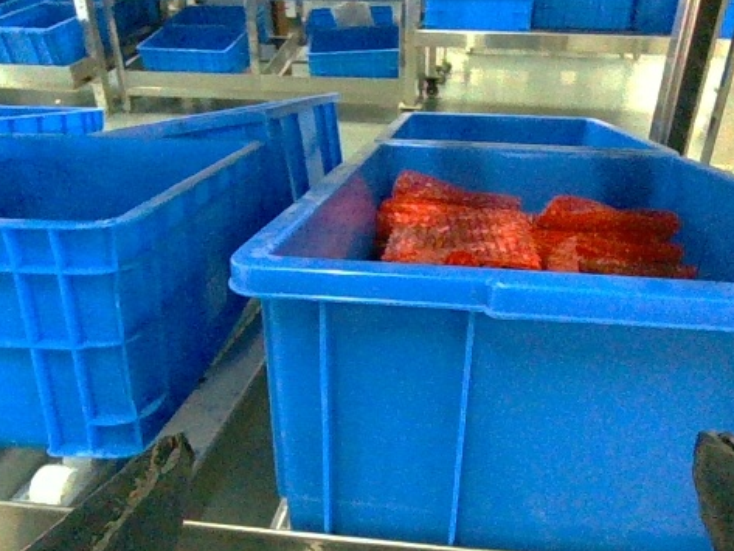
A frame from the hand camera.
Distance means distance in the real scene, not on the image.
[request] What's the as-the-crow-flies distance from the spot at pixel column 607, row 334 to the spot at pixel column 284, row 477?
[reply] 190 millimeters
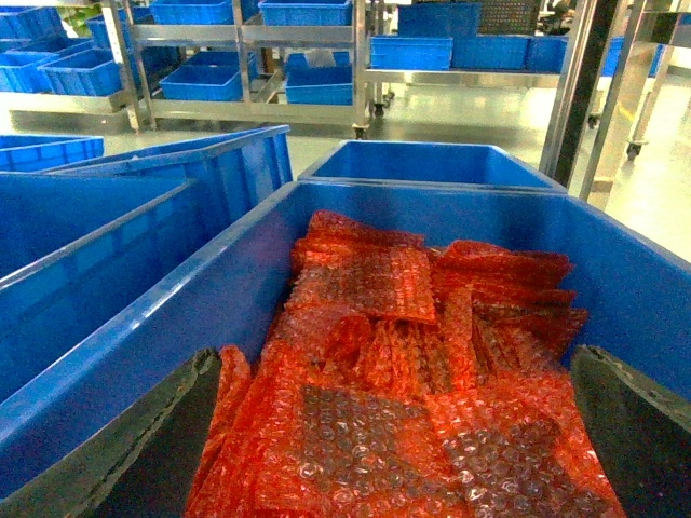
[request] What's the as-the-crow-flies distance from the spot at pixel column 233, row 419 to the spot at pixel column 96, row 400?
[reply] 86 millimeters
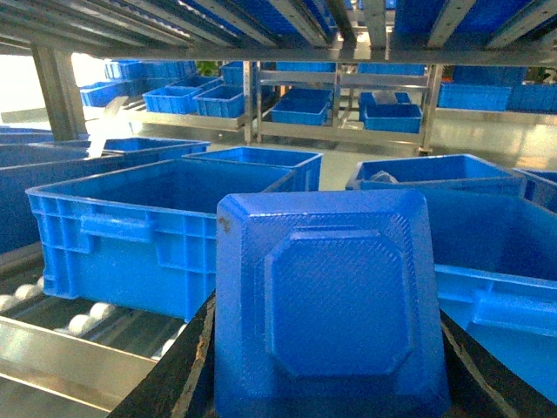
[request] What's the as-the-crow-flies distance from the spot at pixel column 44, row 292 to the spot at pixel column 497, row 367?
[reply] 628 millimeters
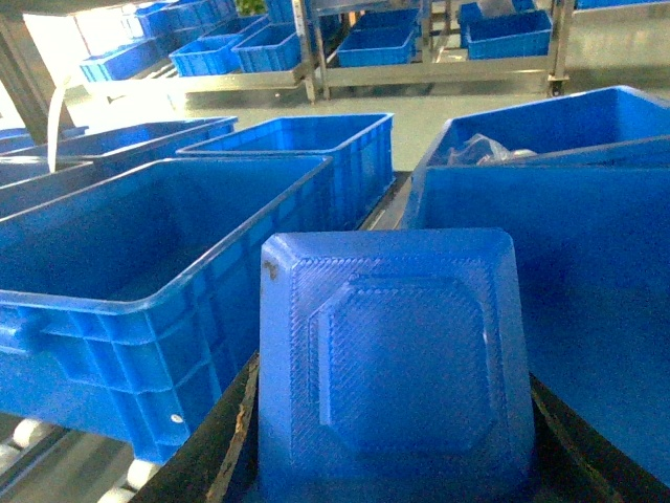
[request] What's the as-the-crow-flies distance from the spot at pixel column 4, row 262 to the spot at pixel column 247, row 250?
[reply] 310 millimeters
